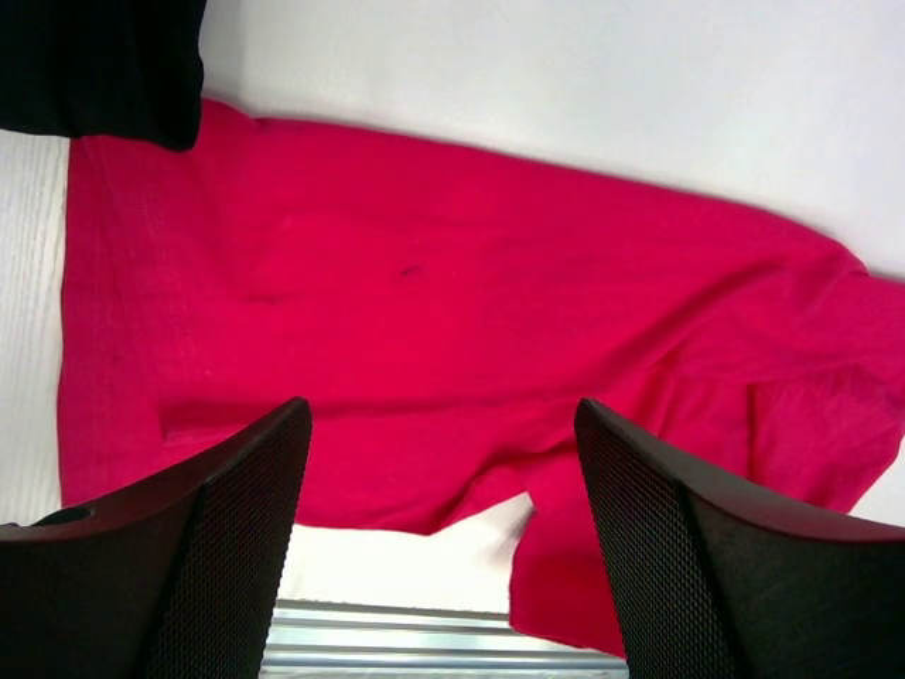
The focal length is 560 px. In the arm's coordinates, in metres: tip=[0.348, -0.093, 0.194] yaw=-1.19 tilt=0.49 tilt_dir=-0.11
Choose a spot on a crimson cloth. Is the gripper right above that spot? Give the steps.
Crimson cloth: at (444, 293)
Going straight down, the gripper lands at: (364, 240)
Error right in the image ≈ 0.045 m
Error up in the image ≈ -0.035 m
Image right, in the arm's axes = (cos(yaw), sin(yaw)) = (cos(-1.19), sin(-1.19)) = (0.372, -0.928)
Image up, in the arm's axes = (-sin(yaw), cos(yaw)) = (0.928, 0.372)
Move = error right · image right + error up · image up = 0.045 · (0.372, -0.928) + (-0.035) · (0.928, 0.372) = (-0.016, -0.055) m
New position = tip + move = (0.348, -0.093) + (-0.016, -0.055) = (0.332, -0.148) m
Distance to move = √((-0.016)² + (-0.055)²) = 0.057 m
Lined up (within 0.02 m)? 0.057 ≥ 0.02, so no
